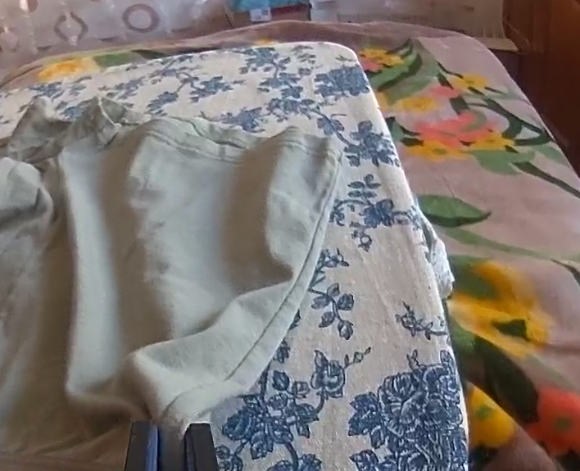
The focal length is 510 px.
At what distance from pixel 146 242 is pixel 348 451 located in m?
0.137

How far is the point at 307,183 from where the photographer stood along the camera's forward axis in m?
0.274

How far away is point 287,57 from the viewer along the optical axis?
0.457m

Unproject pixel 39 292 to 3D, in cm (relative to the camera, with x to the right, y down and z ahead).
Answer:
(-12.1, 2.6, 22.3)

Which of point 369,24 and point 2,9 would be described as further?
point 2,9

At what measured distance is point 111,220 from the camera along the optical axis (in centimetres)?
25.4

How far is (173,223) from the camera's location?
0.826 ft

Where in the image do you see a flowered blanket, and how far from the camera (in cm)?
[574, 271], 58.9 cm

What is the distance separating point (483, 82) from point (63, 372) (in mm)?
1150

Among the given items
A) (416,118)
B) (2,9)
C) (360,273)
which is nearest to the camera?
(360,273)

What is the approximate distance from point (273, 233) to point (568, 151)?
1732 millimetres

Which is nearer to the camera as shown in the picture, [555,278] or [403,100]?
[555,278]

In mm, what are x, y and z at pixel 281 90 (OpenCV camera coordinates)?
(-3, -116, 396)

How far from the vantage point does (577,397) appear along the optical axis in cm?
44.2

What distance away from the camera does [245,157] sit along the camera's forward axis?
30.0 centimetres

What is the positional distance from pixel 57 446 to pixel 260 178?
0.174m

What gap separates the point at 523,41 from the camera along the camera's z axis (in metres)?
1.832

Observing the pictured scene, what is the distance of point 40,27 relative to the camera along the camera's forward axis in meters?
2.009
